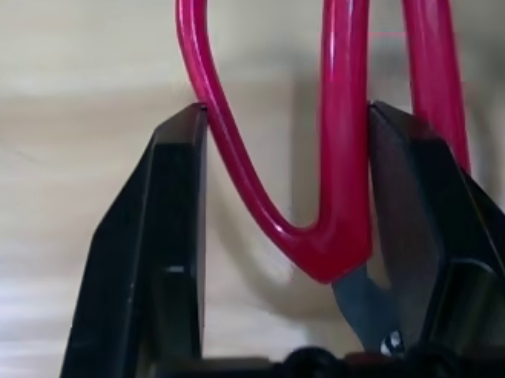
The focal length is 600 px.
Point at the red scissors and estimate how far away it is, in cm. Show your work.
Position in the image: (332, 245)
Opposite edges: (189, 72), (366, 76)
Size in pixels = sqrt((366 - 189)^2 + (76 - 72)^2) = 177 px
Real size ≈ 3.9 cm
Depth = focal length * real size / size in pixels = 600 * 3.9 / 177 = 13.2 cm
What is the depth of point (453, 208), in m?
0.09
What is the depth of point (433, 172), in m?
0.10
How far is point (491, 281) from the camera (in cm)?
8.3
